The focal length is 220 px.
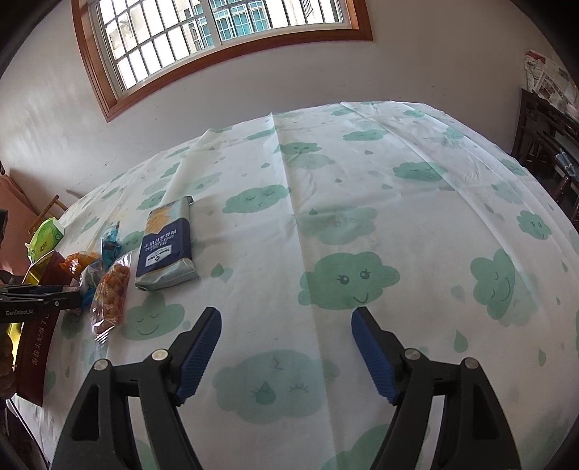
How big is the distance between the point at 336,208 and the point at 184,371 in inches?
6.62

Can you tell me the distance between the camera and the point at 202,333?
89 millimetres

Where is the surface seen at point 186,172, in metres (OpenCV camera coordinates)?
(-0.155, -0.122, 0.309)

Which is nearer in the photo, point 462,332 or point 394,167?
point 462,332

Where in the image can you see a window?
(217, 40)

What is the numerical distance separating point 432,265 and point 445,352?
0.207 ft

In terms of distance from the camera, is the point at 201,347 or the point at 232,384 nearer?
the point at 201,347

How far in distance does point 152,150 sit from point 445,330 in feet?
4.775

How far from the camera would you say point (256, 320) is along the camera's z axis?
136mm

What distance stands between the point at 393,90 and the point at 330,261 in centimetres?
127.1

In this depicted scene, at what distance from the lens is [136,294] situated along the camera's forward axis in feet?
0.565

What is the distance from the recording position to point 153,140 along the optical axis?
1012 mm

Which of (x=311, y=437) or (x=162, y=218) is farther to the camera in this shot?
(x=162, y=218)

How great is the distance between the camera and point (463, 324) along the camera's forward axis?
0.325 ft

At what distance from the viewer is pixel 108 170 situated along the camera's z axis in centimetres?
108.3

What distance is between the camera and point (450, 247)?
137mm

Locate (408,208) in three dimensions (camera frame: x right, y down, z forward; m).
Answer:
(0.108, -0.037, 0.172)

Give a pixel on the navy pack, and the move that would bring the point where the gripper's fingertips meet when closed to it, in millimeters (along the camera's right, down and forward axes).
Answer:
(168, 246), offset (-105, -40, 50)

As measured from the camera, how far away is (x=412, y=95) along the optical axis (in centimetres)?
87.9
